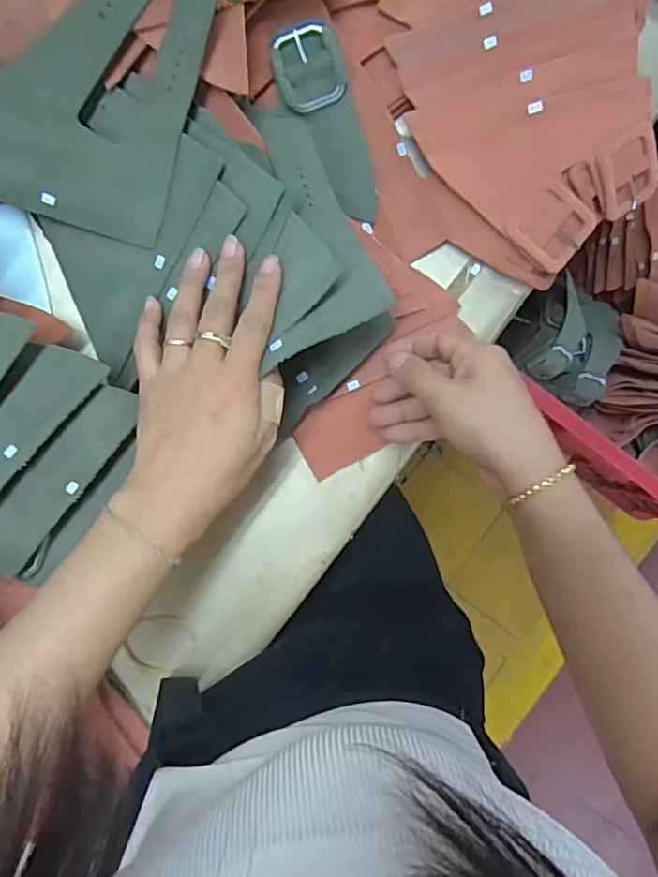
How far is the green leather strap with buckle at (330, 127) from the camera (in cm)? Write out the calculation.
Opposite edges: (300, 22), (355, 219)
Real span ≈ 13.6 cm
Span in pixels = √((355 - 300)² + (219 - 22)²) = 205 px
Focal length ≈ 570 px
Distance = focal length · real span / span in pixels = 570 · 13.6 / 205 = 37.8 cm
